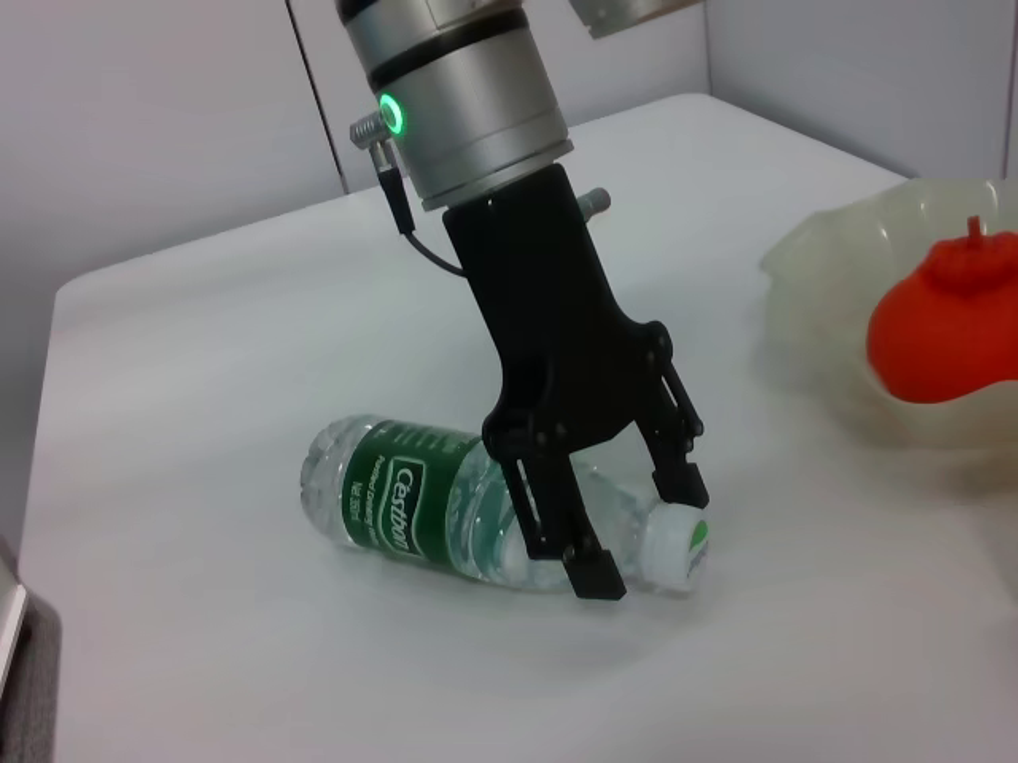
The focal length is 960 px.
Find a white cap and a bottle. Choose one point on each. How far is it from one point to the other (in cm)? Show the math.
White cap: pixel (673, 549), depth ~ 36.4 cm
Bottle: pixel (407, 491), depth ~ 40.0 cm
Gap in the image plane ~ 10.6 cm
Depth gap = 40.0 - 36.4 = 3.6 cm
Straight-line distance = sqrt(gap in the image plane**2 + depth gap**2) = sqrt(10.6**2 + 3.6**2) = 11.2 cm
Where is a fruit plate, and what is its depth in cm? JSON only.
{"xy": [835, 266], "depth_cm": 52.0}
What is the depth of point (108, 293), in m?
0.769
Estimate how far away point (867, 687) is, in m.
0.340
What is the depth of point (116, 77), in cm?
77.3
